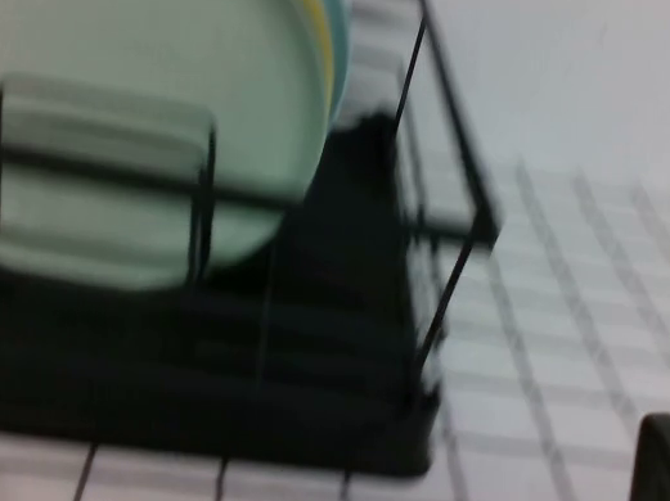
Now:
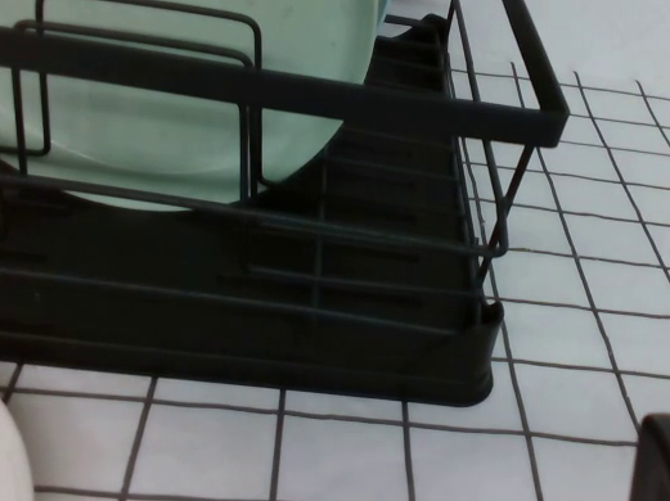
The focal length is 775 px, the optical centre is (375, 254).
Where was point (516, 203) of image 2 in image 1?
[455, 292]
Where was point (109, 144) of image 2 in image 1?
[64, 218]
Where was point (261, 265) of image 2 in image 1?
[207, 339]
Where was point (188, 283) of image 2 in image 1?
[133, 355]
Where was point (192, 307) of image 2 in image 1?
[136, 379]
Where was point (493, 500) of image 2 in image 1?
out of view
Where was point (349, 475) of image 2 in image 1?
out of view
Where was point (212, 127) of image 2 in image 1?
[167, 205]
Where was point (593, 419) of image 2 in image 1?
[526, 499]
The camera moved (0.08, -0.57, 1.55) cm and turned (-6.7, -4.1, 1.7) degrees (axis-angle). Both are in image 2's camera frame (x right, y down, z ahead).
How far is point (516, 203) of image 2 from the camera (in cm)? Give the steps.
Same point in image 1: (455, 292)
Lens distortion: small
Corrected for the turn = (455, 292) rotated by (6.7, 4.1, -1.7) degrees = (512, 198)
Parallax in y = 198 - 203 = -5 px, too small to triangulate
Depth: about 46.9 cm
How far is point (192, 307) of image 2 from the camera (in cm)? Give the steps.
Same point in image 1: (136, 379)
Lens distortion: small
Corrected for the turn = (136, 379) rotated by (6.7, 4.1, -1.7) degrees = (200, 292)
Parallax in y = 292 - 307 = -15 px
Pixels from centre = 292 - 254 = 38 px
Depth = (focal length * move down - pixels from centre * move ahead) / parallax = (775 * (-0.57) - 38 * 1.55) / (-15) = (-441.75 - 58.9) / (-15) = -500.65 / (-15) = 33.4 cm
